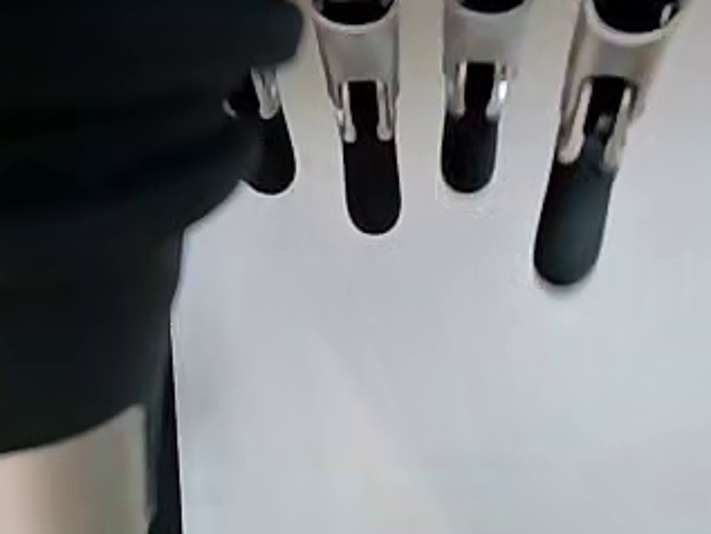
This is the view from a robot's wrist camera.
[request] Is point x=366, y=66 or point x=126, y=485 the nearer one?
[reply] Point x=126, y=485.
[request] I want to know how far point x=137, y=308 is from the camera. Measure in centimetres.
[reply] Roughly 7 cm.
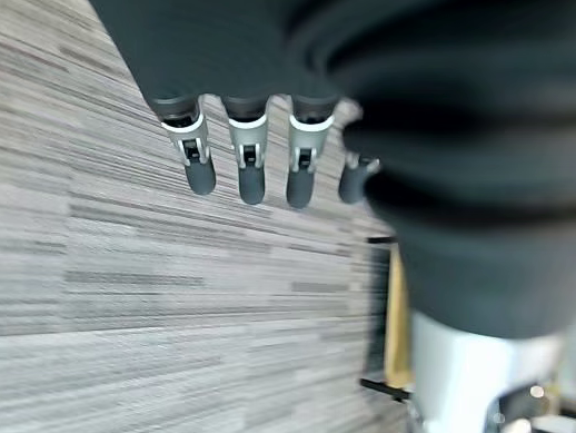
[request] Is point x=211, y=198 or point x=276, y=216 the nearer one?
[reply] Point x=211, y=198.
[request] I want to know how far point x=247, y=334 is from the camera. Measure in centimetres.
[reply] Roughly 91 cm.
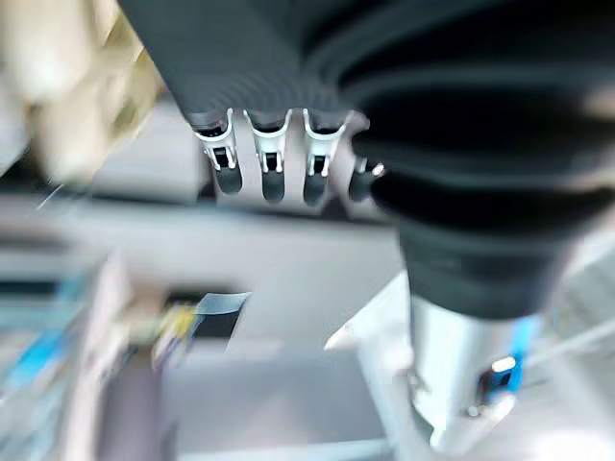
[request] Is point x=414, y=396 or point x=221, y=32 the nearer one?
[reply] Point x=221, y=32.
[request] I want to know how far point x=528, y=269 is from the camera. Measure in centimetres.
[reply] Roughly 7 cm.
